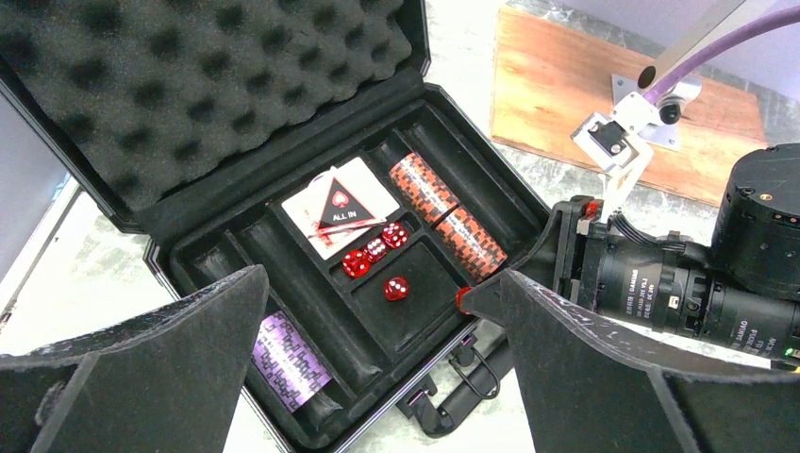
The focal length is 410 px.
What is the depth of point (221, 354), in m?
0.112
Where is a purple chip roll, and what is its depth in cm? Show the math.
Location: (290, 367)
Opposite edges: (264, 376), (307, 344)
Size in the image = √((307 - 264)² + (376 - 344)²) = 54 px
Actual size ≈ 3.8 cm
Distance from the camera = focal length · actual size / size in the image = 410 · 3.8 / 54 = 28.9 cm
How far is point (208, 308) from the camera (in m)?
0.105
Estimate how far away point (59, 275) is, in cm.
33.1
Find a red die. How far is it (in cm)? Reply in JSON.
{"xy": [395, 236], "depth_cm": 38.1}
